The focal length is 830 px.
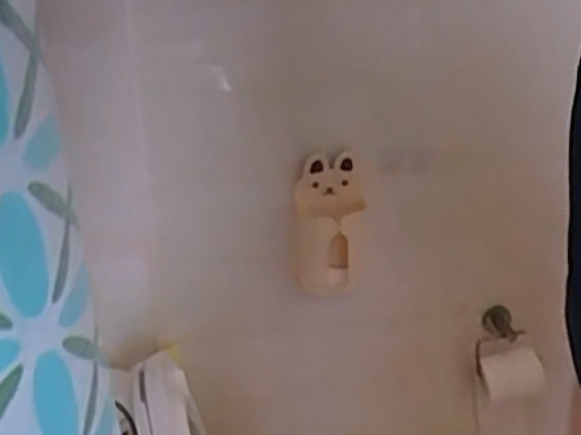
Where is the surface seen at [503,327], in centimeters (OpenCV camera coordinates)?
(42.0, 21.7, 162.3)

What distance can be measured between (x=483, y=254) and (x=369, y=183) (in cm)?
28.8

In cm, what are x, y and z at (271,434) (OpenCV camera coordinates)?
(-3.6, 42.3, 162.6)

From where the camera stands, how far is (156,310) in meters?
1.411

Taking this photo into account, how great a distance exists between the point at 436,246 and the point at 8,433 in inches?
55.65

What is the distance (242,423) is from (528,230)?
668 millimetres

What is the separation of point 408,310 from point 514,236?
255 mm

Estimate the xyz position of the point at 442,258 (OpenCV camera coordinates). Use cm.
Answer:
(29.9, 8.1, 162.5)

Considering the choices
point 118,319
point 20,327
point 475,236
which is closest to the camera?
point 20,327

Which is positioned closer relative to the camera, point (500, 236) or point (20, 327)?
point (20, 327)

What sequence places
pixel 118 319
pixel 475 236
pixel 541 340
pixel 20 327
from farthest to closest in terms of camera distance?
pixel 541 340 → pixel 475 236 → pixel 118 319 → pixel 20 327

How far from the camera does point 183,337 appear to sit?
1493 millimetres

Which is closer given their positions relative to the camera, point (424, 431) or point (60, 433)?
point (60, 433)

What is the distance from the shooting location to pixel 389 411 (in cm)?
174.0

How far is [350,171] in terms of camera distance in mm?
1448

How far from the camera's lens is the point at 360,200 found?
147.8 cm

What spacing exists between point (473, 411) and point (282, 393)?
462mm

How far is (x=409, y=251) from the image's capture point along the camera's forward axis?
158.6 cm

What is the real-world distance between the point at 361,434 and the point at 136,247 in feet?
2.332

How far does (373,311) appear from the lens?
1.624 metres

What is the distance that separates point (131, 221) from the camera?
122.4 centimetres

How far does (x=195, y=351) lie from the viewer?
153.2cm
